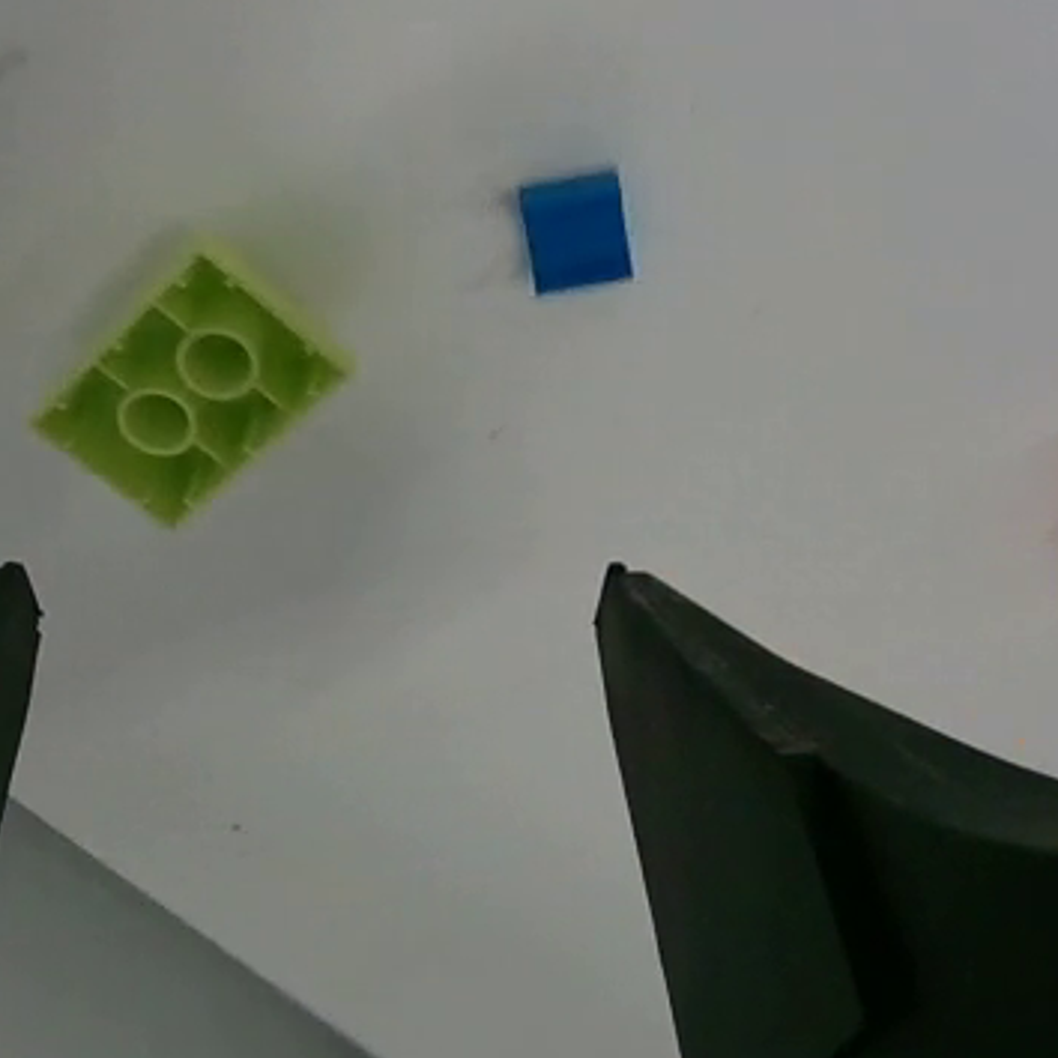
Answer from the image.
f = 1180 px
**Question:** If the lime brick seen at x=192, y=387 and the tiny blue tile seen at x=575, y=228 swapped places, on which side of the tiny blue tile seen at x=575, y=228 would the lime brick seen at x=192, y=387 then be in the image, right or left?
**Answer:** right

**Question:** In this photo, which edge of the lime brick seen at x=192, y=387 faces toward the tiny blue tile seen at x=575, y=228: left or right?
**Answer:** right

